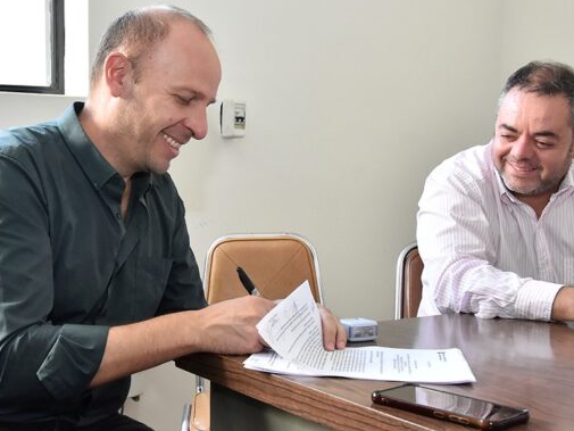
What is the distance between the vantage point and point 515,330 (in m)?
1.75

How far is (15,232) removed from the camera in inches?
54.5

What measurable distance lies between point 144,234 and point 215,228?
4.67 feet

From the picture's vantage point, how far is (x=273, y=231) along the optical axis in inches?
129

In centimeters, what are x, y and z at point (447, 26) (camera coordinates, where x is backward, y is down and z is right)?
(-384, -84, 72)

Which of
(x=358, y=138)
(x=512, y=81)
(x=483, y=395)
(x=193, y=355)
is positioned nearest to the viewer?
(x=483, y=395)

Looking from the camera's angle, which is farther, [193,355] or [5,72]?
[5,72]

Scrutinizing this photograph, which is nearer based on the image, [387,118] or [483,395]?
[483,395]

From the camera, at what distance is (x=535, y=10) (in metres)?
3.87

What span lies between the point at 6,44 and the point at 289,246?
1.18 metres

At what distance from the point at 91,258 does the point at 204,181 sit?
5.05ft

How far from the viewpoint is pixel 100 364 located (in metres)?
1.32

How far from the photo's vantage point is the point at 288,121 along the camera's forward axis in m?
3.29

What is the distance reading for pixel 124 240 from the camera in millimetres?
1615

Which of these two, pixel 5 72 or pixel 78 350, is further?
pixel 5 72

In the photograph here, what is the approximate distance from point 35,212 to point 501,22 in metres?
3.11

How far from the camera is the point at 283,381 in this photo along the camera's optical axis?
1.23 m

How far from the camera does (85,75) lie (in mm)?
2881

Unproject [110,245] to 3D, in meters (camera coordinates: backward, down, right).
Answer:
(-1.58, 0.06, -0.33)

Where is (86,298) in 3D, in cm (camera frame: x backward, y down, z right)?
(-154, 15, -36)

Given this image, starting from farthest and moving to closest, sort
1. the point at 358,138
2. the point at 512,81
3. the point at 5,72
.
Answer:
the point at 358,138 → the point at 5,72 → the point at 512,81

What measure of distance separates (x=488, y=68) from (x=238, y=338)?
2964 millimetres

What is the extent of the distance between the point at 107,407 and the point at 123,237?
32 cm
